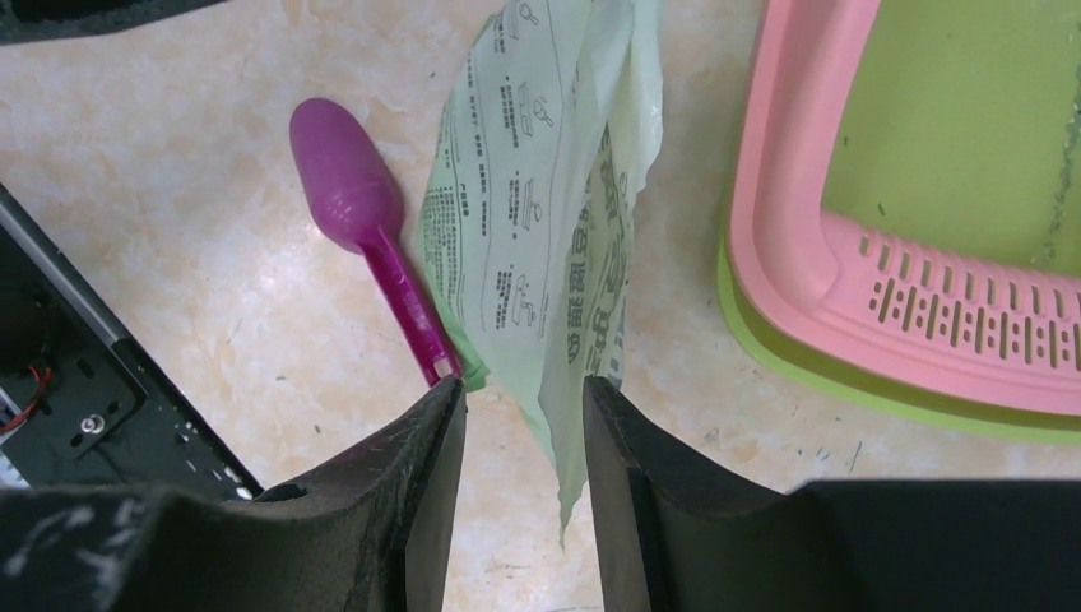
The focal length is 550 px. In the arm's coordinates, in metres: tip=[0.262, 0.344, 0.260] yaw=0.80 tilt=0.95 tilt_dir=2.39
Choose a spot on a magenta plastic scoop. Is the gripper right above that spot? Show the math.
Magenta plastic scoop: pixel (351, 188)
Going straight down, the gripper lands at: (534, 371)
Gap right in the picture ≈ -0.123 m
Gap up in the picture ≈ 0.116 m
Picture right, in the arm's axes = (cos(yaw), sin(yaw)) = (cos(0.80), sin(0.80)) = (0.697, 0.717)
Picture up, in the arm's axes = (-sin(yaw), cos(yaw)) = (-0.717, 0.697)
Move = gap right × picture right + gap up × picture up = -0.123 × (0.697, 0.717) + 0.116 × (-0.717, 0.697) = (-0.169, -0.007) m
Goal = tip + move = (0.262, 0.344) + (-0.169, -0.007) = (0.093, 0.337) m
Distance to move = √((-0.169)² + (-0.007)²) = 0.169 m
Lined up (within 0.02 m)? 0.169 ≥ 0.02, so no
